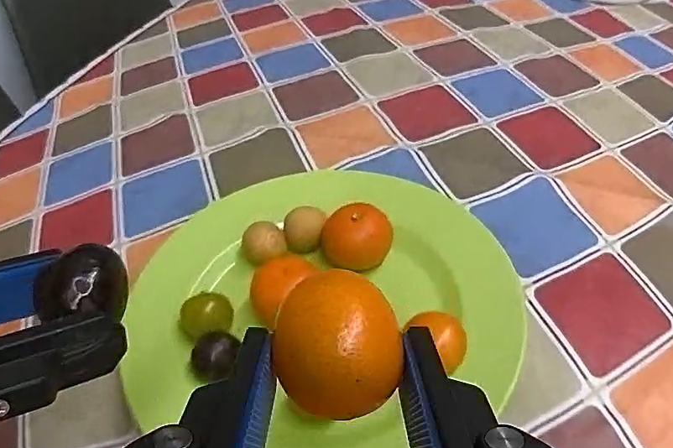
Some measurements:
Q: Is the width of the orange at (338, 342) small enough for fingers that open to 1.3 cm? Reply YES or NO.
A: NO
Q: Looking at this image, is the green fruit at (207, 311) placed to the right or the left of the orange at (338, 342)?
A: left
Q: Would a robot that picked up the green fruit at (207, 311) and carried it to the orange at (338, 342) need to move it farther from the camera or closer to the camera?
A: closer
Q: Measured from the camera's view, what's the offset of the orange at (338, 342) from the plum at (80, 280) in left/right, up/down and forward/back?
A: right 6.9 cm, down 0.9 cm, back 1.8 cm
